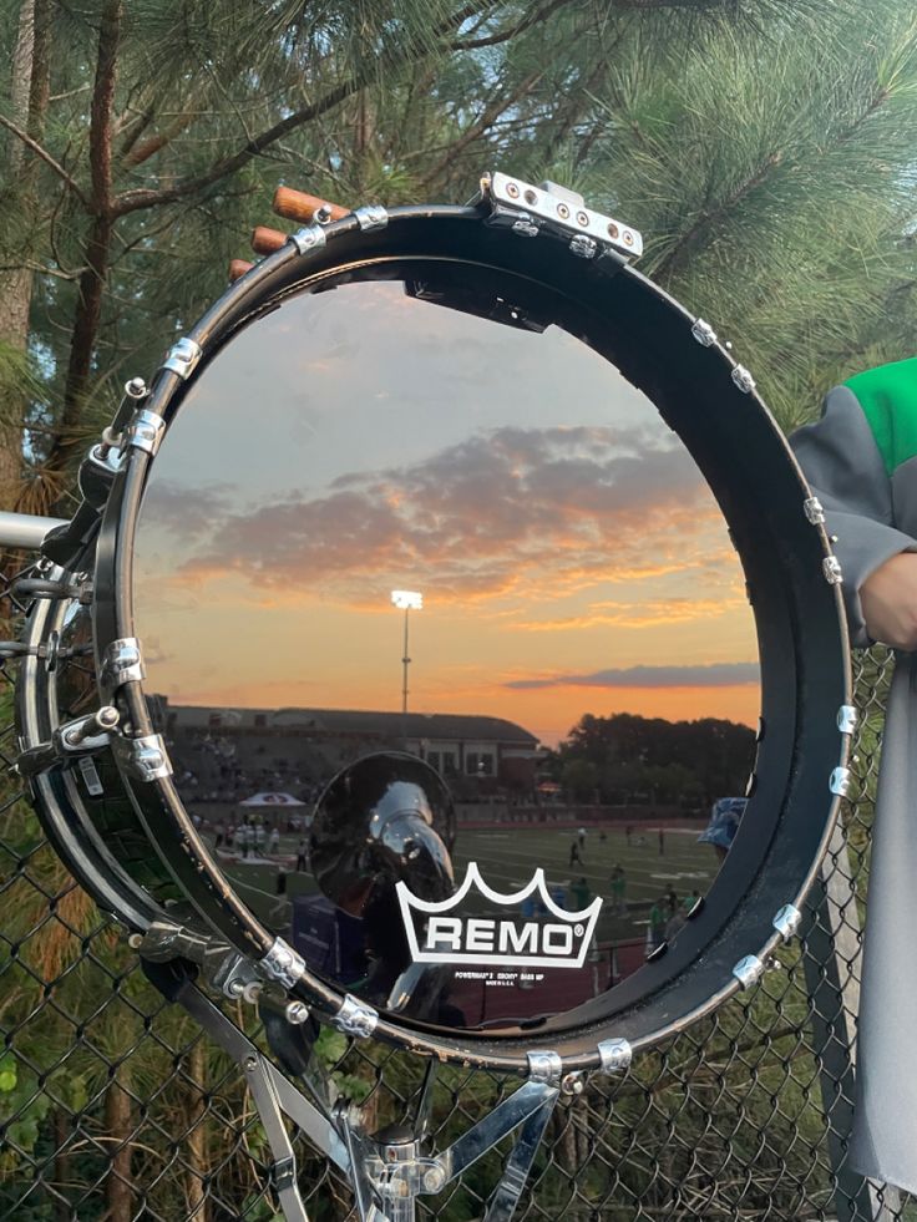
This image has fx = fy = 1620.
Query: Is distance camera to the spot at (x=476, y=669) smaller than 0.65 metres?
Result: no
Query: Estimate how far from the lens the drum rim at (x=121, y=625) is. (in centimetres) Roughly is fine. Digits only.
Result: 91
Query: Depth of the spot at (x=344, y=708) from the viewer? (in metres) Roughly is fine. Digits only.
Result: 1.03
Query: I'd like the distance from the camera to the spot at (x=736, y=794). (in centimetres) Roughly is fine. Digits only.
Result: 118
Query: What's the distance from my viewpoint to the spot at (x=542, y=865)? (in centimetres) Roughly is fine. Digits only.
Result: 108
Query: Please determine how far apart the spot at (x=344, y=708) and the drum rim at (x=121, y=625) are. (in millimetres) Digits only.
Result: 176
